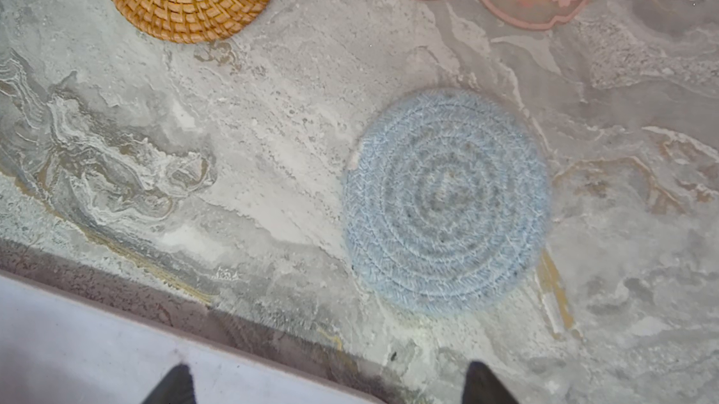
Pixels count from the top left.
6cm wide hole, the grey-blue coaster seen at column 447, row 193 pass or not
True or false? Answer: False.
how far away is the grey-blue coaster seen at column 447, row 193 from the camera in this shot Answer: 22cm.
